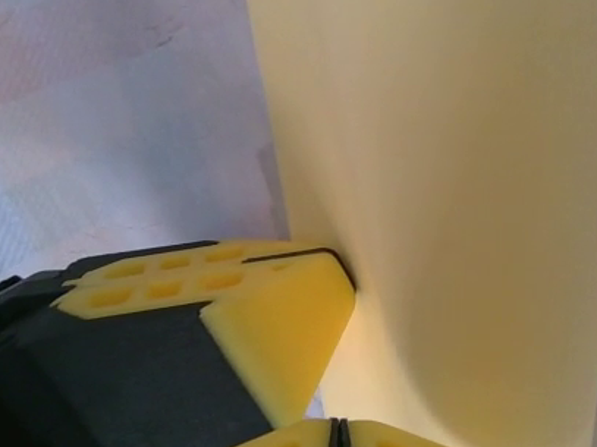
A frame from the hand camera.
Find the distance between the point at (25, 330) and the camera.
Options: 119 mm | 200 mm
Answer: 119 mm
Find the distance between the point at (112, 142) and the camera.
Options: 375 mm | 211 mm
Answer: 211 mm
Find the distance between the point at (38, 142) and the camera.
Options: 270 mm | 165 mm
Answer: 270 mm
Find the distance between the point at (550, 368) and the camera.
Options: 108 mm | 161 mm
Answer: 108 mm
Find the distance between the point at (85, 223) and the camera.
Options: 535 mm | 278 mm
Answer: 278 mm
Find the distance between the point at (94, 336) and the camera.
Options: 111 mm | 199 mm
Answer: 111 mm
